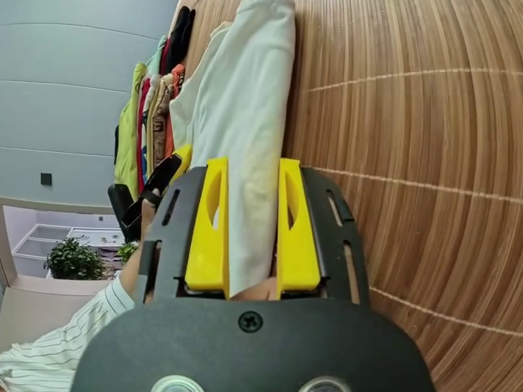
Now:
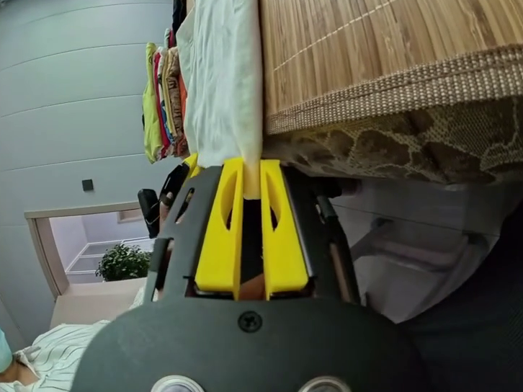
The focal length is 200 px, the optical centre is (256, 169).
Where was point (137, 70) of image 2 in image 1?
[125, 65]
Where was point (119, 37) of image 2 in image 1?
[112, 21]
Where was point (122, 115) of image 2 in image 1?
[96, 110]
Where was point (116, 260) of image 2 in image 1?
[65, 256]
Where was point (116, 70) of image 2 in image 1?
[99, 58]
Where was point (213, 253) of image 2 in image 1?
moved
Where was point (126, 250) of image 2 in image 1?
[76, 245]
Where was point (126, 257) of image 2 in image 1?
[75, 254]
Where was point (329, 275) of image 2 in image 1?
on the gripper
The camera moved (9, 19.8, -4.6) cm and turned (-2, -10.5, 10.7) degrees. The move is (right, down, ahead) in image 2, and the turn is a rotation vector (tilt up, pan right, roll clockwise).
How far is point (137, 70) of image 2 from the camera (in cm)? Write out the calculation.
Same point in image 1: (125, 65)
Lens distortion: too large to triangulate
Estimated depth ≈ 163.8 cm
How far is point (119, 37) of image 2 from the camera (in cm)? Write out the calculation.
Same point in image 1: (112, 21)
Lens distortion: too large to triangulate
Estimated depth ≈ 149.3 cm
